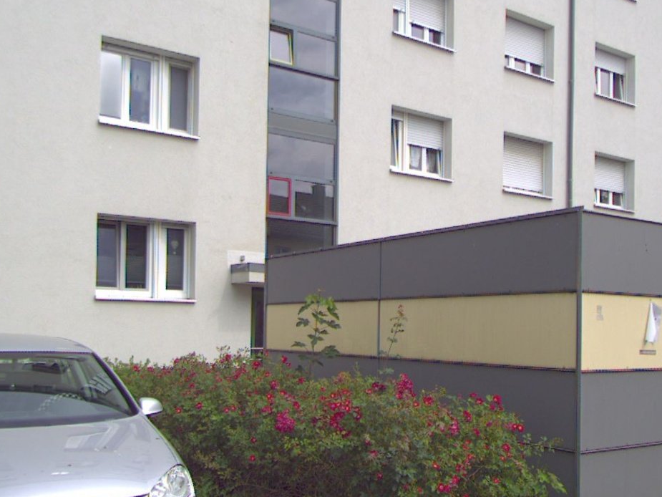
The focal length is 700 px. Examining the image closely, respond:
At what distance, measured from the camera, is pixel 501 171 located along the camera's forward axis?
17399 mm

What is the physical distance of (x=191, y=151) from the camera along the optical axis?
12454 mm

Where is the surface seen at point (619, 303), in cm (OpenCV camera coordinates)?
(213, 40, 532)

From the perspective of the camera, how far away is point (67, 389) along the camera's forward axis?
15.8ft

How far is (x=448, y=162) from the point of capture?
16047 millimetres

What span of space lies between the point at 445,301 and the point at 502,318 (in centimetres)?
64

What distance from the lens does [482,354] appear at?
5677mm

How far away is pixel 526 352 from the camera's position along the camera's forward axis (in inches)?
208

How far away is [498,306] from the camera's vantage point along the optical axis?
5567 mm

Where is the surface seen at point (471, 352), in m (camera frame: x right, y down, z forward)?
(1.15, 0.82, 5.76)

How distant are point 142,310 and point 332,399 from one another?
8236mm

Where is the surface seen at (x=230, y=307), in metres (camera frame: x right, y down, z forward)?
(-1.83, 1.03, 12.65)

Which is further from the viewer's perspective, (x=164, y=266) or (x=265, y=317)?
(x=164, y=266)

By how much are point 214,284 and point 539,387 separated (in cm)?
817

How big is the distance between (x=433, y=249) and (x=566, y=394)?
1747mm

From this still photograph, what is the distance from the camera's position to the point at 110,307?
449 inches

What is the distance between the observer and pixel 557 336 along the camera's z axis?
5084 millimetres

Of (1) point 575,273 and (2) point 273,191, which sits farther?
(2) point 273,191

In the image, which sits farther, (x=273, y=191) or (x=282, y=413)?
(x=273, y=191)

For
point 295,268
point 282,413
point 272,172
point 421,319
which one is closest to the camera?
point 282,413

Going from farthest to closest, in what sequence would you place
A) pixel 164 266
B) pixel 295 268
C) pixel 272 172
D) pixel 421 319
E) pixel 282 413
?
1. pixel 272 172
2. pixel 164 266
3. pixel 295 268
4. pixel 421 319
5. pixel 282 413

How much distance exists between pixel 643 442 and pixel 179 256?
28.9ft

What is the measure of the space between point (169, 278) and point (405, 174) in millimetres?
5617
